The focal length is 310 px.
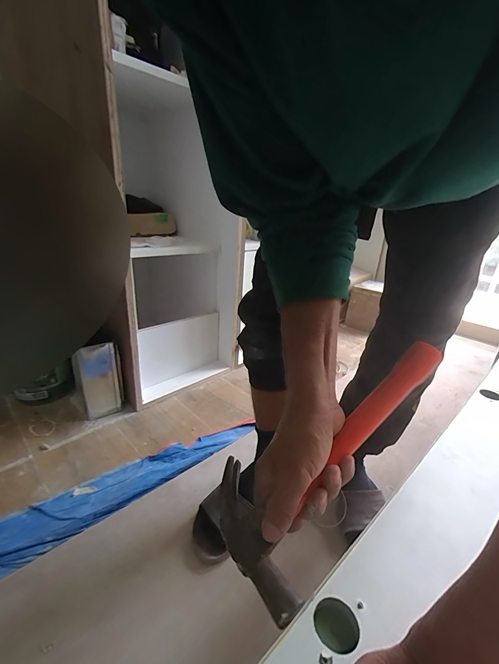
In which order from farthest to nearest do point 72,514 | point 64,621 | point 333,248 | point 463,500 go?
point 72,514 > point 64,621 > point 463,500 > point 333,248

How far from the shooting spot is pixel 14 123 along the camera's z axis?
0.463 metres

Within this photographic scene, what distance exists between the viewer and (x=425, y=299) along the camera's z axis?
46.1 cm

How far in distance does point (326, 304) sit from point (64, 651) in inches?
23.09

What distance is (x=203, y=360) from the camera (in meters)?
1.170

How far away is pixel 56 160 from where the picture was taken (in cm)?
63.7

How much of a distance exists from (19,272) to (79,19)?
605 millimetres

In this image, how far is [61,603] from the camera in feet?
1.571

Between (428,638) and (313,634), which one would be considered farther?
(313,634)

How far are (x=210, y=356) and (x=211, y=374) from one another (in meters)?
0.079

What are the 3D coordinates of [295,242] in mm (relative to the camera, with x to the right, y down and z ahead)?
(45, -89, 306)

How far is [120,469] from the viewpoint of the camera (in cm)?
73.4

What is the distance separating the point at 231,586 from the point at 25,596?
323mm

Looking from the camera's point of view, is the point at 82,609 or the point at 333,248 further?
the point at 82,609

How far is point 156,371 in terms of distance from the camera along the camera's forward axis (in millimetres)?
1020

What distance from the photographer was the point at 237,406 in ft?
3.294

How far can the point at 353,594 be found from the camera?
10.12 inches

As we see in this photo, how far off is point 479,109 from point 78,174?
0.832m

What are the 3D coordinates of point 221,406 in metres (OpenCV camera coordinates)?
(-0.091, 0.242, 1.001)

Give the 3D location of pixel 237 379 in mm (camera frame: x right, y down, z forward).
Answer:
(-46, 174, 1125)

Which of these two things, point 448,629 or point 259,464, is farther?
point 259,464

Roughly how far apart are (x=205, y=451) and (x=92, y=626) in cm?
37.4

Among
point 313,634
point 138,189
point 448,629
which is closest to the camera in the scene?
point 448,629
